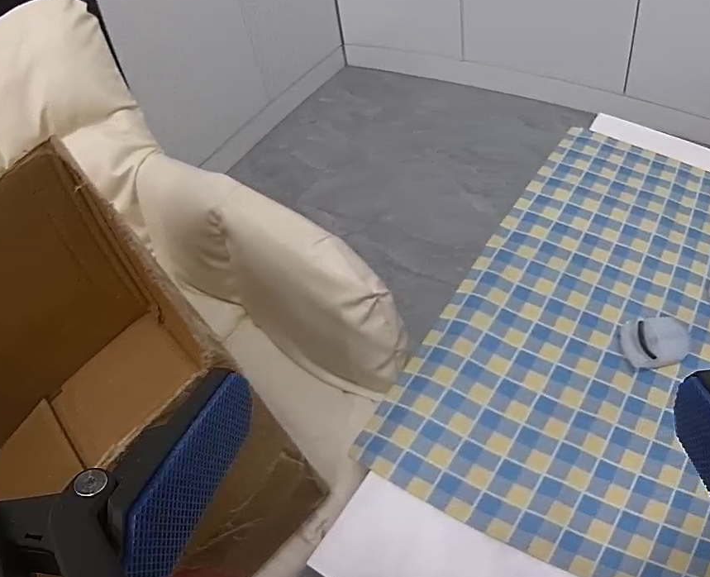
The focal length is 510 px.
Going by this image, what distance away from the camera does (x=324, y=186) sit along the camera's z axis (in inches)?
47.84

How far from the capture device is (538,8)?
1.062 m

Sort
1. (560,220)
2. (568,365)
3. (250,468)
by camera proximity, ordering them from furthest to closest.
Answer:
1. (560,220)
2. (568,365)
3. (250,468)

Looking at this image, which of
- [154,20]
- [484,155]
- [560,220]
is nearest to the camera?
[560,220]

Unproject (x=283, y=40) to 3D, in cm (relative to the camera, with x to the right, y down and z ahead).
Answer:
(-22.4, -67.7, 129.4)

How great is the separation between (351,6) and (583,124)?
78.2cm

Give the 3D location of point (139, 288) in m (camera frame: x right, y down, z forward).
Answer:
(-0.215, 0.005, 0.472)

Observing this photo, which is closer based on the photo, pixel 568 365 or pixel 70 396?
pixel 568 365

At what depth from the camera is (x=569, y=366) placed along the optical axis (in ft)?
1.120

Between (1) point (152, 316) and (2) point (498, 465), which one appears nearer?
(2) point (498, 465)

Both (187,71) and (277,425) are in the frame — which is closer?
(277,425)

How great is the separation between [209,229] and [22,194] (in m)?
0.168

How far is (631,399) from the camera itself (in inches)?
12.37

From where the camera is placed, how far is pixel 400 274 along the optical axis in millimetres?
1015

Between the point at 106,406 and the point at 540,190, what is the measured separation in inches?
18.23

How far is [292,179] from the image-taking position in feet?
4.100

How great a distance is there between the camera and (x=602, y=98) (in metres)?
1.155

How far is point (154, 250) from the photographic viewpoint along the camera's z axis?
52.1 centimetres

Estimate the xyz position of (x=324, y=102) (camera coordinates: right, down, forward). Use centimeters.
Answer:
(-10.5, -54.6, 144.7)

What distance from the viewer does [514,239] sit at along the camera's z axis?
42.3 cm

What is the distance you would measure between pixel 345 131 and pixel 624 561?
1254 mm

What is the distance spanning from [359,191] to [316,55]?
1.828 ft

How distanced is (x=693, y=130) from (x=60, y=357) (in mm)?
1395
